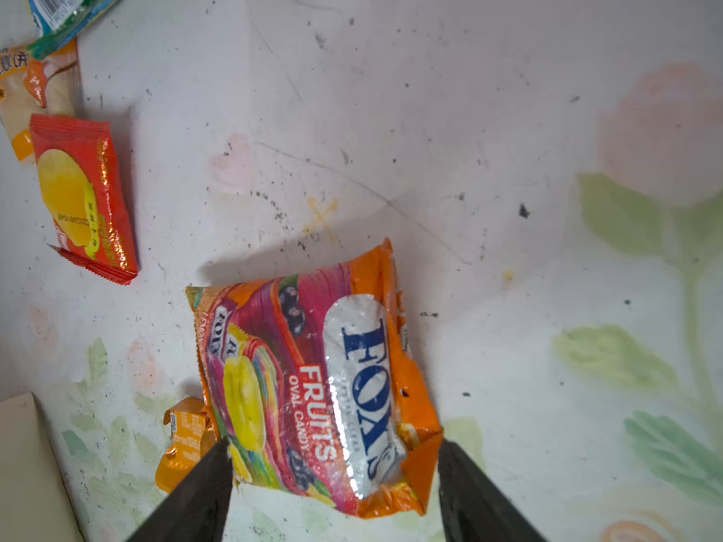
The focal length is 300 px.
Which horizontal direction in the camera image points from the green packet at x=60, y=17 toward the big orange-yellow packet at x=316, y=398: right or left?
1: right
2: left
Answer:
1
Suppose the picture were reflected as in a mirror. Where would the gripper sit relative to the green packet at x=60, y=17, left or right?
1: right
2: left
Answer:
2
